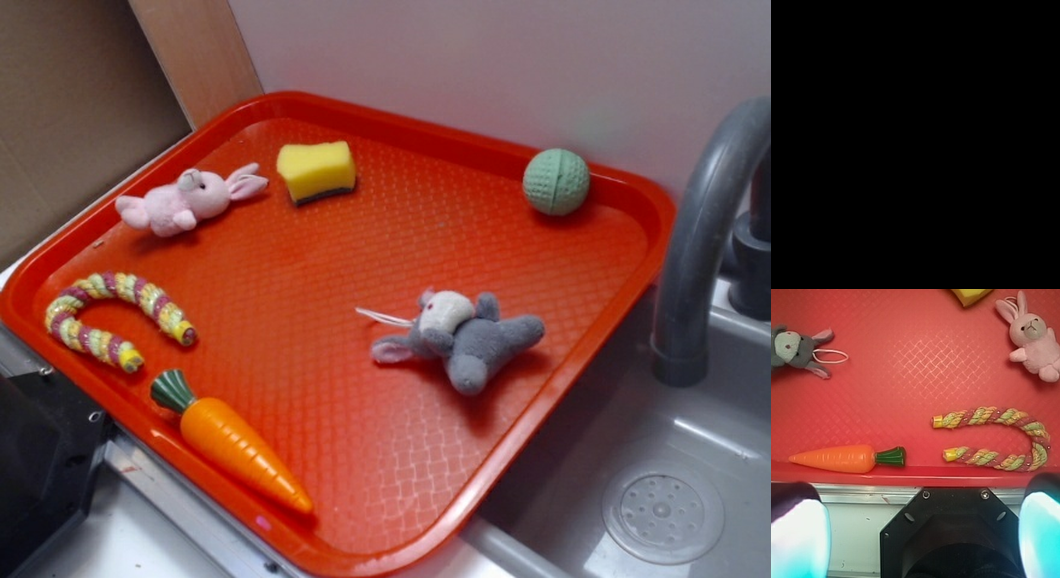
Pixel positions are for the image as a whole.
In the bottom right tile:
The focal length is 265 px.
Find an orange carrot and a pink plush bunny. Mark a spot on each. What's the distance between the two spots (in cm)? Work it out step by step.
Orange carrot: pixel (842, 458), depth ≈ 28.5 cm
Pink plush bunny: pixel (1034, 340), depth ≈ 28.5 cm
Gap across the image ≈ 24.6 cm
Depth gap = 28.5 - 28.5 = 0.0 cm
Total distance = √(gap across the image² + depth gap²) = √(24.6² + 0.0²) = 24.6 cm
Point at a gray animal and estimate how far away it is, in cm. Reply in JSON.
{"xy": [791, 352], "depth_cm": 27.7}
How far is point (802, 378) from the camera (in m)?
0.312
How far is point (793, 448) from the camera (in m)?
0.305
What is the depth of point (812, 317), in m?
0.320
